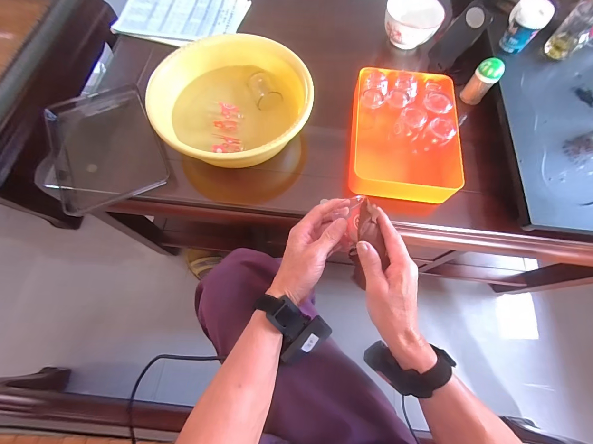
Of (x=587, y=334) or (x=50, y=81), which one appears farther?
(x=587, y=334)

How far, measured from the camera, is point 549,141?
0.517m

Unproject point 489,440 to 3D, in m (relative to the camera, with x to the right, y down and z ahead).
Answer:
(0.199, 0.227, 0.283)

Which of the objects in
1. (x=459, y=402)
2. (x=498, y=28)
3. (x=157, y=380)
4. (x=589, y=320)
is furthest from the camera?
(x=589, y=320)

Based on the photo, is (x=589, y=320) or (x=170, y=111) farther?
(x=589, y=320)

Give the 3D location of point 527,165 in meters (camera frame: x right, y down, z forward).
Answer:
(0.415, -0.101, 0.492)

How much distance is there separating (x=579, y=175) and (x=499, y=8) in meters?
0.439

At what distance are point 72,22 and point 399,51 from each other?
1.046 metres

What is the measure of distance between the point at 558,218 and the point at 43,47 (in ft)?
4.426

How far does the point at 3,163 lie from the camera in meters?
0.763

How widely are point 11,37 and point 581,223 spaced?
1462 millimetres

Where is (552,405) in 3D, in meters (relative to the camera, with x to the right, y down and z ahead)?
(0.784, 0.564, 0.839)

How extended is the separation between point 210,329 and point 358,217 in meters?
0.260

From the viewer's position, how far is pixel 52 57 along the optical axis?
0.849 m

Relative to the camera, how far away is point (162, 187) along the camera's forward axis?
19.94 inches

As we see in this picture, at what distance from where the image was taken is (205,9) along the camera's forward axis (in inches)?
27.28

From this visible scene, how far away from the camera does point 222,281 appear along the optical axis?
0.396 meters

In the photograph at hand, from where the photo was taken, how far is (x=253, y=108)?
21.91 inches

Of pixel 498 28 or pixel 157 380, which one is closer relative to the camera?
pixel 498 28

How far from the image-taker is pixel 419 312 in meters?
0.918

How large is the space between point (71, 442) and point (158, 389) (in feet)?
1.334

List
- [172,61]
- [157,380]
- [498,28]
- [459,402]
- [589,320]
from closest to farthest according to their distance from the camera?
1. [459,402]
2. [172,61]
3. [498,28]
4. [157,380]
5. [589,320]

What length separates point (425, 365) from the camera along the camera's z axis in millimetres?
304
